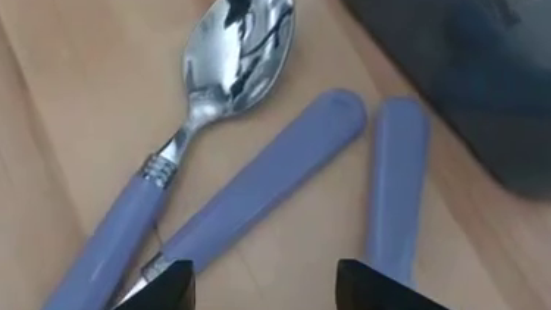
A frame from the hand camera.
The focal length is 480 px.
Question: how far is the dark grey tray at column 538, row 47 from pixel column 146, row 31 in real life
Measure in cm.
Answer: 12.5 cm

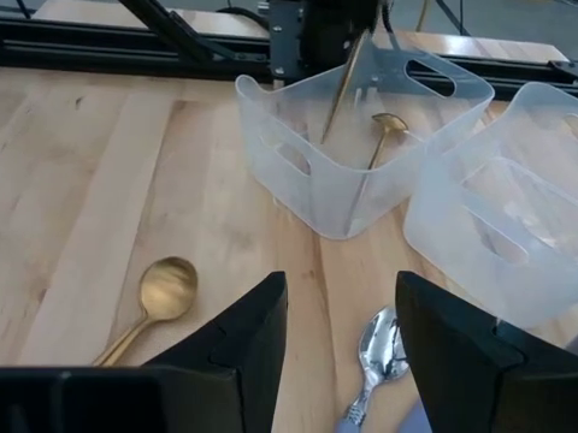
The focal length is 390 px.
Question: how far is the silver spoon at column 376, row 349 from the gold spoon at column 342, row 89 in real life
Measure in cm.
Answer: 25.8 cm

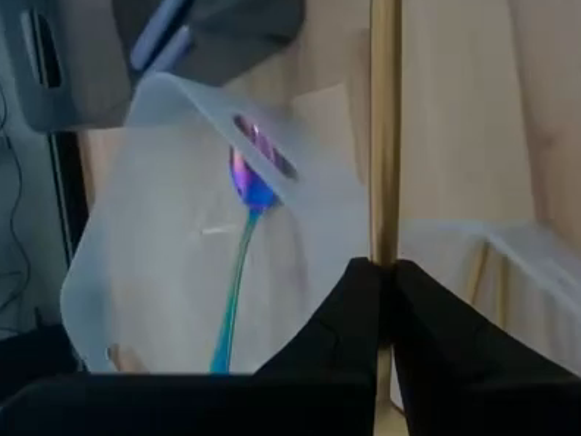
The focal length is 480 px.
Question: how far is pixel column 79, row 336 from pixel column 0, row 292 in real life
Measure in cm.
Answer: 271.4 cm

